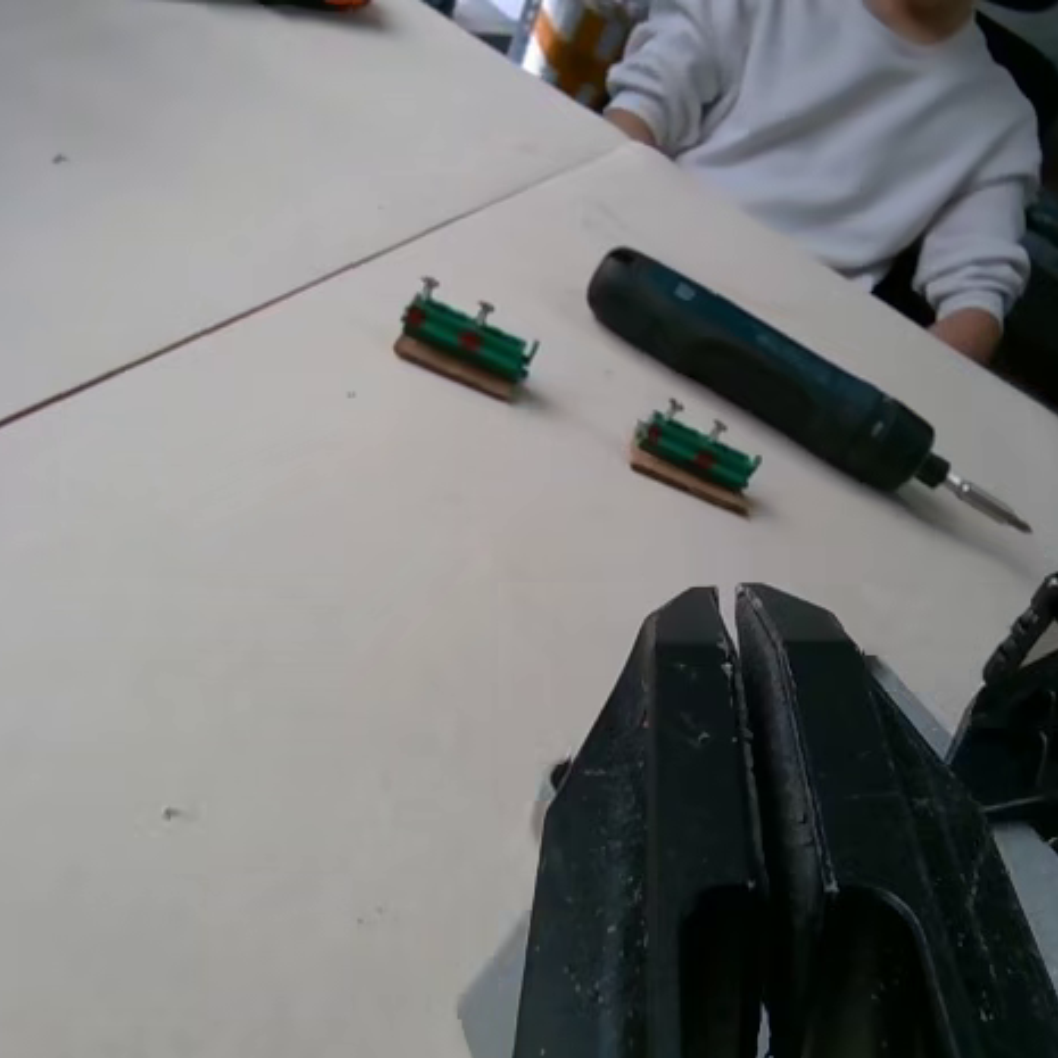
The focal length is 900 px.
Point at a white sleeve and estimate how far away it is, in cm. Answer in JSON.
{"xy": [676, 67], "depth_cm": 93.3}
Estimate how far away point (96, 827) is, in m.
0.171
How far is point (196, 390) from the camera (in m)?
0.266
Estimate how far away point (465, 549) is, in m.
0.271
